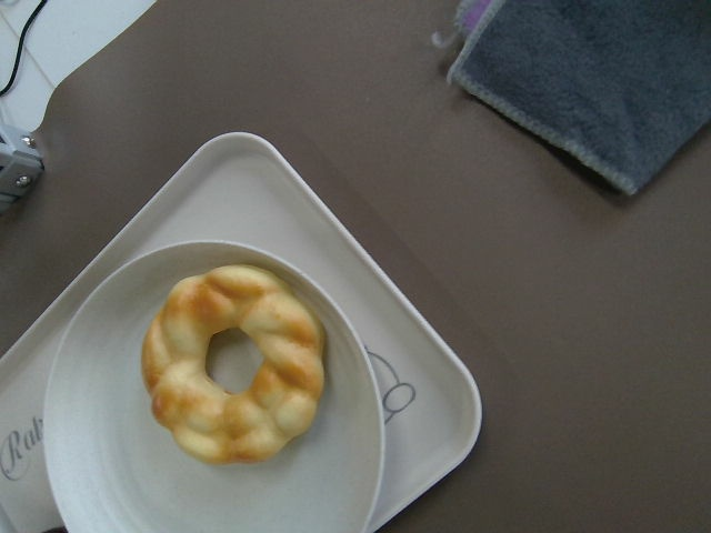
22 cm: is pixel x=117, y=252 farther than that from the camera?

Yes

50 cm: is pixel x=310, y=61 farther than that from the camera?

No

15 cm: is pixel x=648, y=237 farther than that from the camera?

Yes

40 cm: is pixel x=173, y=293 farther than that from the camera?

No

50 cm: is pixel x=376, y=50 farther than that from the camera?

No

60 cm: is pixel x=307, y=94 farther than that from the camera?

No

